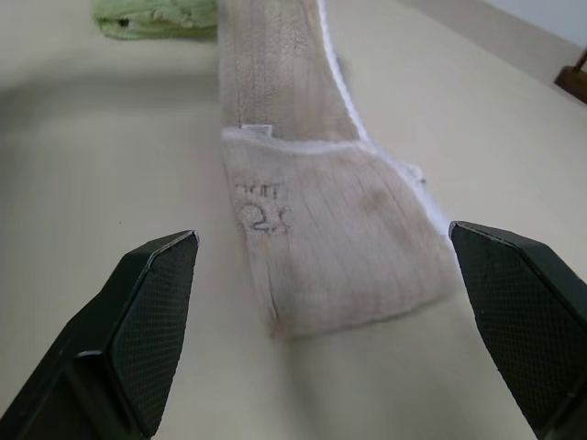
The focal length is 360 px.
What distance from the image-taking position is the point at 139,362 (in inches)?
2.56

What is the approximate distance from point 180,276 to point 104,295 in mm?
24

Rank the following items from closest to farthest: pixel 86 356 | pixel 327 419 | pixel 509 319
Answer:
1. pixel 86 356
2. pixel 509 319
3. pixel 327 419

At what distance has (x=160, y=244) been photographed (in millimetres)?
86

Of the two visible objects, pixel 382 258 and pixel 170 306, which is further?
pixel 382 258

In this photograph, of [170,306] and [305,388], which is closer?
[170,306]

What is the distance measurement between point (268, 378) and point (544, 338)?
120 millimetres

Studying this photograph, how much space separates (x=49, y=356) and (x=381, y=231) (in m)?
0.154

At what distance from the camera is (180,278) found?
88mm

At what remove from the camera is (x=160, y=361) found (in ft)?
0.241

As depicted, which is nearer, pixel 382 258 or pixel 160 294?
pixel 160 294

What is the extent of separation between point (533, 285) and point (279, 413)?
0.389 feet

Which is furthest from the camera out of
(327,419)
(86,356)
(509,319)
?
(327,419)

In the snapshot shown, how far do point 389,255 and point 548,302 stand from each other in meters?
0.114

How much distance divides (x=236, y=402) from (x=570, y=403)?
122 mm

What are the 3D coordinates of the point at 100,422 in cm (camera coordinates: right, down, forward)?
(-3.1, 3.3, 5.9)

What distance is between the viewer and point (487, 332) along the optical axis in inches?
3.32

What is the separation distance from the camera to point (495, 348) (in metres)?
0.081

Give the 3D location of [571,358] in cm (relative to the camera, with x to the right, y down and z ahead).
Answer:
(4.8, 2.4, 6.0)

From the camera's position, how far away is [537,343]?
0.220ft

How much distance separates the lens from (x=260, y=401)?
152 millimetres

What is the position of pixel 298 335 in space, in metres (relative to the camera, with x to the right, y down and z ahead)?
(0.004, 0.054, 0.168)

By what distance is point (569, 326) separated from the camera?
0.198 ft
